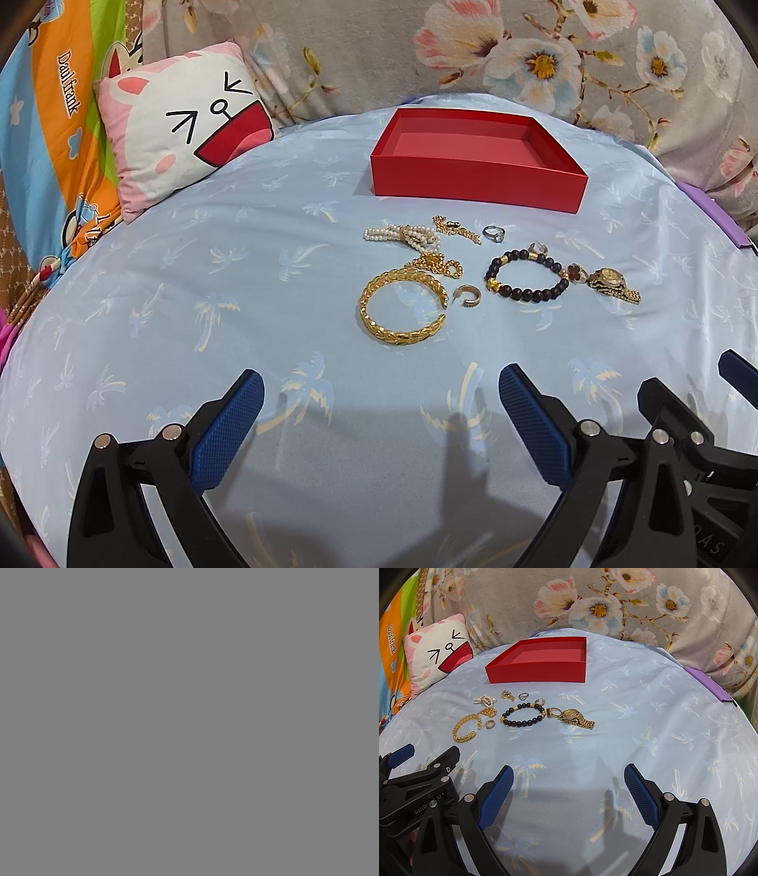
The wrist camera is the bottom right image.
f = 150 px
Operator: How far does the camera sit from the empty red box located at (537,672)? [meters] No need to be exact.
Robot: 0.30 m
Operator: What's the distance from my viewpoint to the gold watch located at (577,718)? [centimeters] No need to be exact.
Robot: 21 cm
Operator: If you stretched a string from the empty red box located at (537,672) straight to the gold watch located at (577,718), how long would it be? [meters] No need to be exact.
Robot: 0.16 m
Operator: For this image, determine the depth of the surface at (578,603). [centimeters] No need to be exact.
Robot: 42 cm
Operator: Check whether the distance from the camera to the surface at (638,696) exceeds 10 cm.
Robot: yes
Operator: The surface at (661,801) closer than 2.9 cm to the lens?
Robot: no
